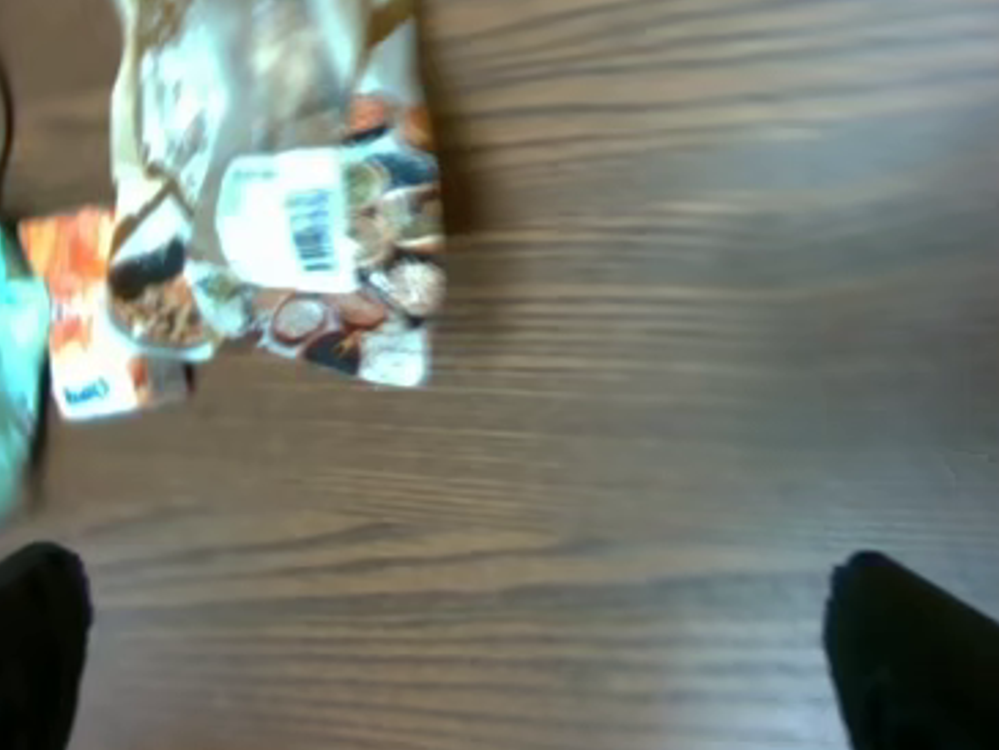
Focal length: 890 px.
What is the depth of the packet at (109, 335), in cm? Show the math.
Physical span ≈ 7.3 cm
Edges: (82, 208), (125, 411)
Span in the image = √((125 - 82)² + (411 - 208)²) = 208 px
Depth = focal length · physical span / span in the image = 890 · 7.3 / 208 = 31.2 cm
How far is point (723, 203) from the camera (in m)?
0.228
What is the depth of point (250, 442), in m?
0.320
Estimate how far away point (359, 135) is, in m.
0.235
